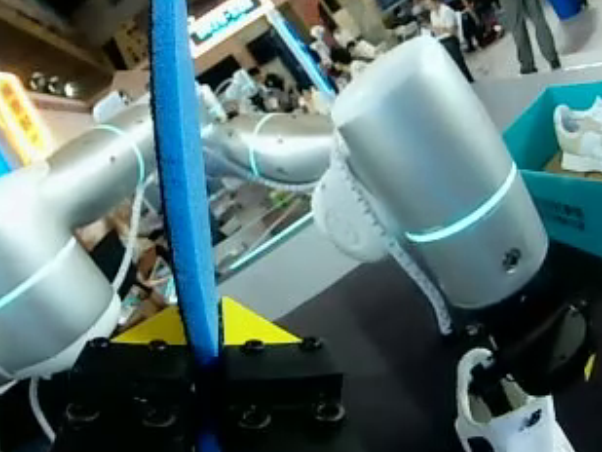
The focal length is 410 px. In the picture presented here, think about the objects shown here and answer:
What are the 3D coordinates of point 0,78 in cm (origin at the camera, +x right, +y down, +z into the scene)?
(-380.3, -178.9, 396.4)

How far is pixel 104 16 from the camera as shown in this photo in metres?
5.572

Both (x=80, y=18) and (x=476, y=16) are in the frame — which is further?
(x=80, y=18)

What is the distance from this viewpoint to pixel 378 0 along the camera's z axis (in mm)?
5778

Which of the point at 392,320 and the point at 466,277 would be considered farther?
the point at 392,320

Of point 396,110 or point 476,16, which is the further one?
point 476,16

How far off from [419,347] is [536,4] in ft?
11.877

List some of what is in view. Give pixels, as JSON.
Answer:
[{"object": "insole", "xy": [184, 178]}]

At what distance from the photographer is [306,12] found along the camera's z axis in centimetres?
600.9

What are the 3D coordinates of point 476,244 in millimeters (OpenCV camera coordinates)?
(117, 16, 255)

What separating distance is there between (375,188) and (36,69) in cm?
641.4

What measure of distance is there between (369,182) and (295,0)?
6710 mm

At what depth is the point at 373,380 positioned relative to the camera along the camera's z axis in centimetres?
65.3

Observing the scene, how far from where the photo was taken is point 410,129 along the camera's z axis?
23.6 cm

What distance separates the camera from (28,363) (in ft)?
0.989

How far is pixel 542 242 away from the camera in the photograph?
0.271m

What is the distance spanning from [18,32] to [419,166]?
18.693 feet

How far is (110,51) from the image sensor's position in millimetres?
5976
